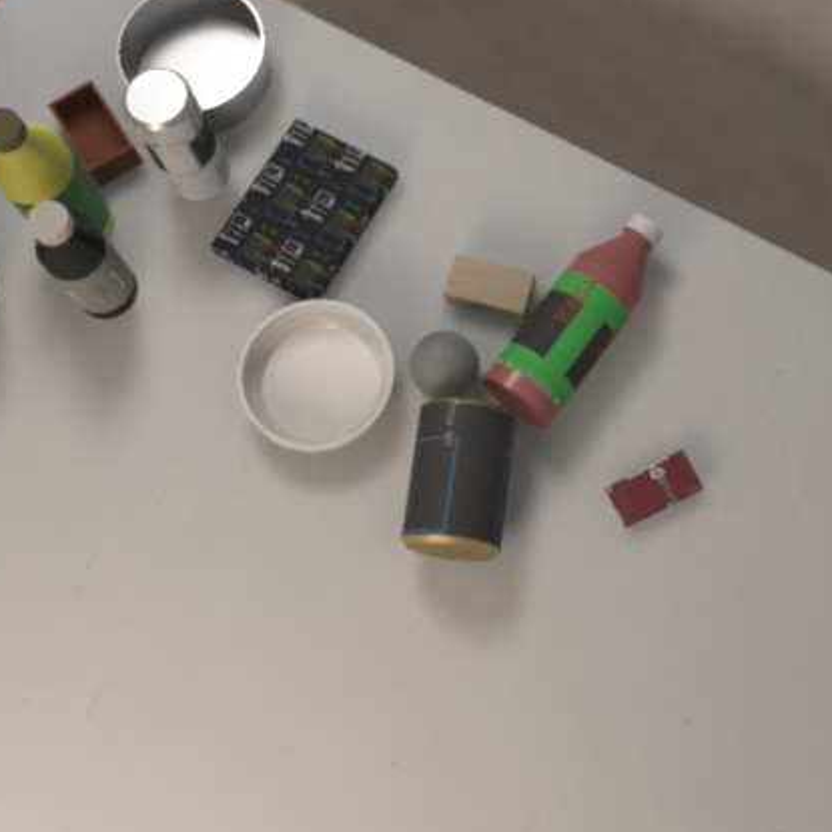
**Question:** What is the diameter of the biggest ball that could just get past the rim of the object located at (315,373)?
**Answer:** Approximately 11.5 cm.

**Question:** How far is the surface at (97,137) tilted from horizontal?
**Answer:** Approximately 0°.

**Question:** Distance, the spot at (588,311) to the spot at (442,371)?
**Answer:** Approximately 12.0 cm.

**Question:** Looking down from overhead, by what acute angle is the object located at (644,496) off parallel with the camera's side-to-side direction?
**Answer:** Approximately 25°.

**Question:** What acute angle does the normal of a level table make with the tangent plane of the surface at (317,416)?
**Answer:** Approximately 90°.

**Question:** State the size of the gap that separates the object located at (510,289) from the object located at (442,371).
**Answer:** Approximately 3.2 cm.

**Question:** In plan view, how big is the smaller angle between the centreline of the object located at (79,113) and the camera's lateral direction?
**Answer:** Approximately 58°.

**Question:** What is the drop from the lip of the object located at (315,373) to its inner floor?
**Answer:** Approximately 2.5 cm.

